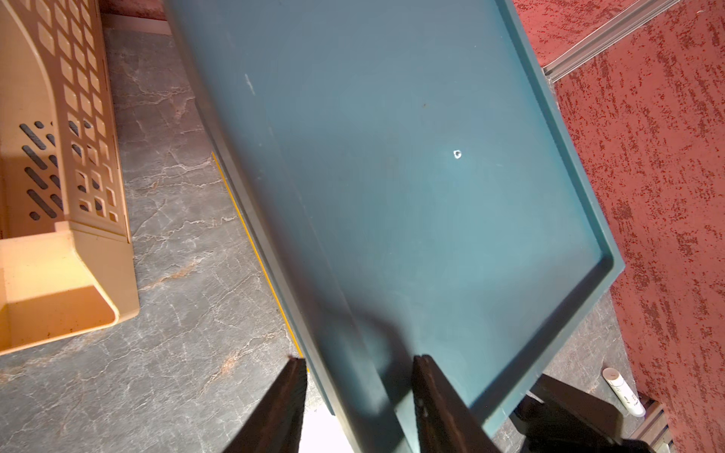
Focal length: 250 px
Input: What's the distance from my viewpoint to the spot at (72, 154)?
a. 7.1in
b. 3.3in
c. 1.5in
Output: a
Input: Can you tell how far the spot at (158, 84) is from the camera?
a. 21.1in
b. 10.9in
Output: b
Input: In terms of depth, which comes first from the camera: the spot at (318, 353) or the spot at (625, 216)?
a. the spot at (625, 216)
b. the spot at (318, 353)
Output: b
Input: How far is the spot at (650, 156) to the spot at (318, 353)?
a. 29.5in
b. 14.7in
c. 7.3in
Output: a
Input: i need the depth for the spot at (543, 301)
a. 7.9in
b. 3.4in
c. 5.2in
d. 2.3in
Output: c
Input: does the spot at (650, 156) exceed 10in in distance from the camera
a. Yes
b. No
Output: a
